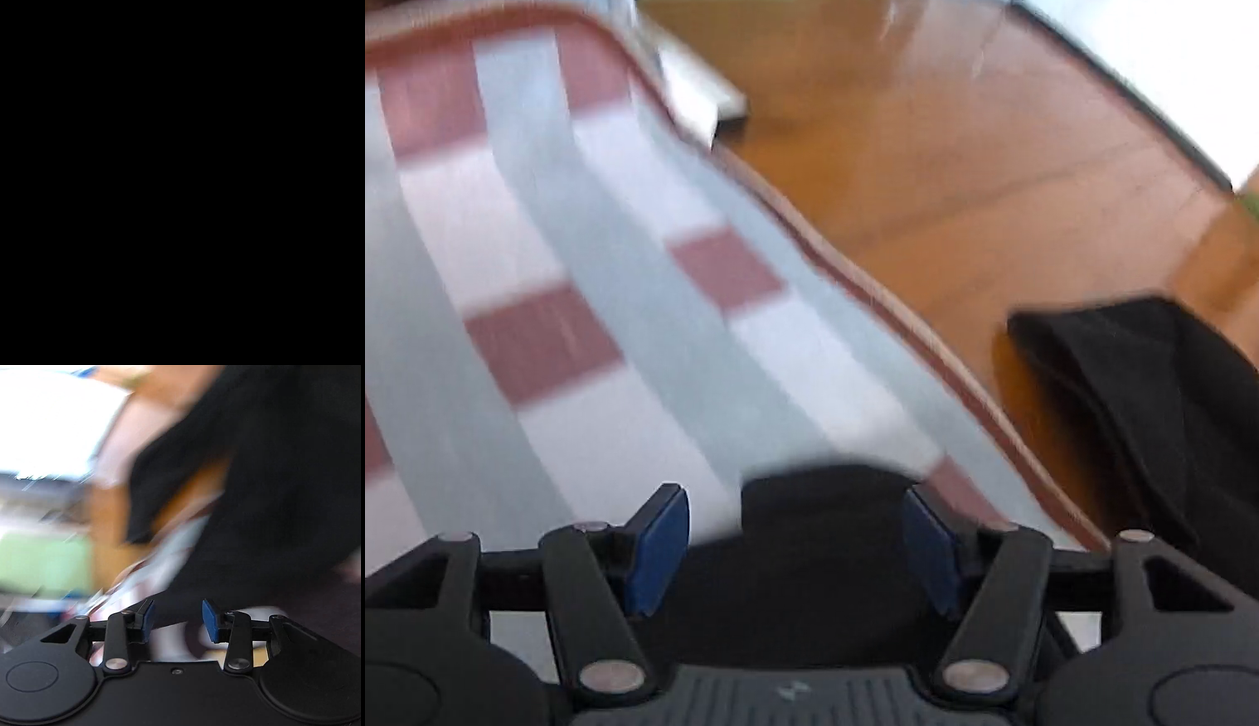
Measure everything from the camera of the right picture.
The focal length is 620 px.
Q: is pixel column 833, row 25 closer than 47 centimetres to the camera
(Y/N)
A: N
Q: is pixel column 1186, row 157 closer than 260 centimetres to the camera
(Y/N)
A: Y
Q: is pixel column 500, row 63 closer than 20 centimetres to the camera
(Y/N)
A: N
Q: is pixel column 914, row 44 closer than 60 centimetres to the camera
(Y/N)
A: N
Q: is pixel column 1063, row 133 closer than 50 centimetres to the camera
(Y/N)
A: N
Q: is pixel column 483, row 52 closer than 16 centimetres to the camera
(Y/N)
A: N
